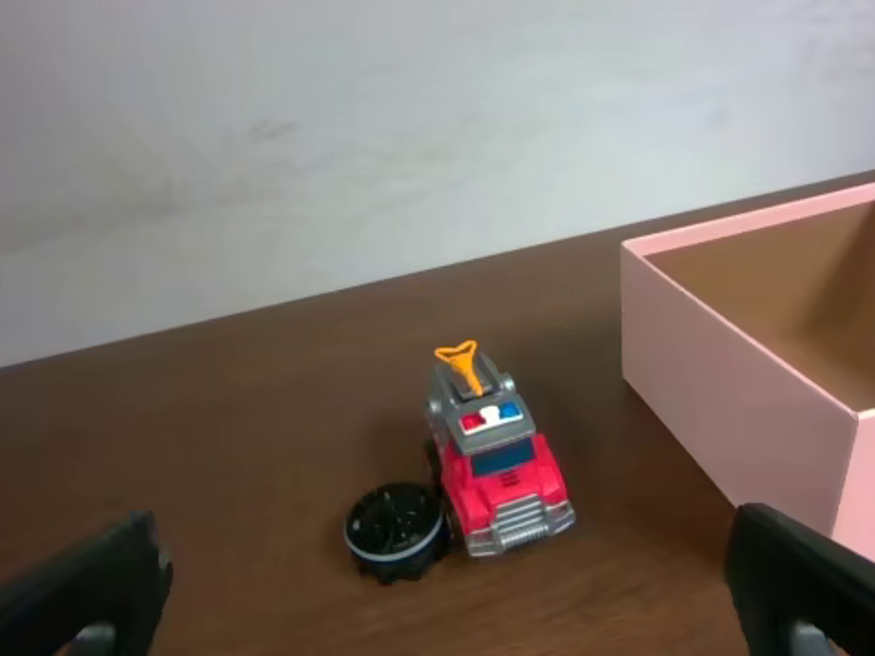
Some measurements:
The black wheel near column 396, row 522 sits 223 mm from the gripper's fingertips.
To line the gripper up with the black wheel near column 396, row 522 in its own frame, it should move 28 mm to the left and 152 mm down.
